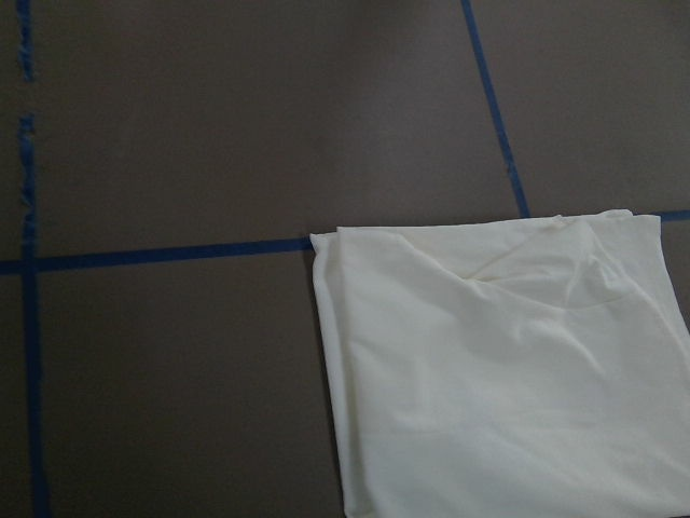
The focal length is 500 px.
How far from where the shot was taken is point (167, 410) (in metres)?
0.345

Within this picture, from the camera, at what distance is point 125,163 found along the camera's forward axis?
15.17 inches

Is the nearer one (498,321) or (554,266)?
(498,321)

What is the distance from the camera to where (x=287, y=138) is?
0.422m

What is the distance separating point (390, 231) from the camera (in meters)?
0.410

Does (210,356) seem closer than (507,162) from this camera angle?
Yes

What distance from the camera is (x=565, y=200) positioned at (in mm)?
467

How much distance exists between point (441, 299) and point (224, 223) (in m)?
0.182

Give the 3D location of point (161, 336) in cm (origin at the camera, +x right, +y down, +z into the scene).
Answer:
(-13.1, 5.3, 35.8)

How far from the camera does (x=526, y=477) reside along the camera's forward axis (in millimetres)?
380

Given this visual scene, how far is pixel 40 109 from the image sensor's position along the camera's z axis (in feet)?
1.253

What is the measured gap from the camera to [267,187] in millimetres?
407

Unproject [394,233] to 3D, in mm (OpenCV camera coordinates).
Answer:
(40, -23, 411)

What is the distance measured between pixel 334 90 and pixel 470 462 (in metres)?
0.327

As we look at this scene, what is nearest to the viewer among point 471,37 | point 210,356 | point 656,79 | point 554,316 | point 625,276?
point 210,356

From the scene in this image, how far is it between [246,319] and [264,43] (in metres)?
0.246

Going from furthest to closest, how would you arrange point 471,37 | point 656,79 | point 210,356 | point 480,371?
1. point 656,79
2. point 471,37
3. point 480,371
4. point 210,356

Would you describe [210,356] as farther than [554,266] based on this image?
No

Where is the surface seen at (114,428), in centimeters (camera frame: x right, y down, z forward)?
(-15.4, 11.1, 33.4)

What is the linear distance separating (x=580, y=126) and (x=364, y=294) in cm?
29.0

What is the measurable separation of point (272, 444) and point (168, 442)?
7.0 centimetres

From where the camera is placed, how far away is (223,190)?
1.303 feet

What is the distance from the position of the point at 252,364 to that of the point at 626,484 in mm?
312
